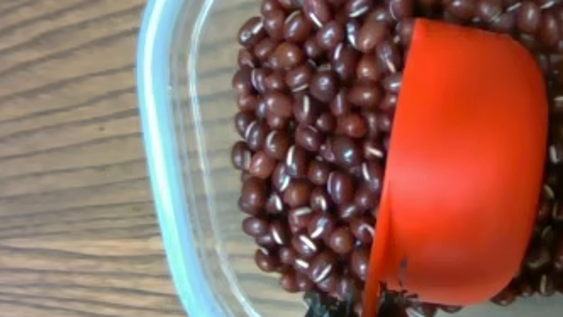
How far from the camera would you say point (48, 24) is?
0.765 ft

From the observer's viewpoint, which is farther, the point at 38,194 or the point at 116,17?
the point at 38,194

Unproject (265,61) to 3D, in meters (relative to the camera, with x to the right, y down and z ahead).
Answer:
(-0.004, -0.025, 0.145)

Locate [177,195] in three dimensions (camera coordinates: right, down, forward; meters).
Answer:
(-0.023, 0.008, 0.131)

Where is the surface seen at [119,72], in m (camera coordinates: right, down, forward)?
(-0.061, -0.034, 0.223)

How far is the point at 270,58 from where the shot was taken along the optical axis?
14.3 centimetres

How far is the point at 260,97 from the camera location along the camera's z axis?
14.6cm

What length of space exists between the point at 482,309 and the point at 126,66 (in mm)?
158

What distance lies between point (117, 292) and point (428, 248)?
0.565 ft

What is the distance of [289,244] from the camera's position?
14.9 cm

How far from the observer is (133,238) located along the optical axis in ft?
0.769

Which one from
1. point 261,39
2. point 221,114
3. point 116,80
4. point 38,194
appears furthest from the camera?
point 38,194

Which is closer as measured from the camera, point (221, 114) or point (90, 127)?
point (221, 114)

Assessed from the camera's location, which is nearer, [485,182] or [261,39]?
[485,182]

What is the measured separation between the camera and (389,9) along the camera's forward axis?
131 mm

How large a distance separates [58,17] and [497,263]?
196mm

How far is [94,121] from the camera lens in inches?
9.14

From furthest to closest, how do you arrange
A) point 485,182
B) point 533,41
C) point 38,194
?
point 38,194
point 533,41
point 485,182

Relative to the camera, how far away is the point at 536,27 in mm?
122

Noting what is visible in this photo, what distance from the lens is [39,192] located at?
0.824ft

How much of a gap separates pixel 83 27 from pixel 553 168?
0.595 feet

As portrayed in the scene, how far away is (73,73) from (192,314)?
5.37 inches
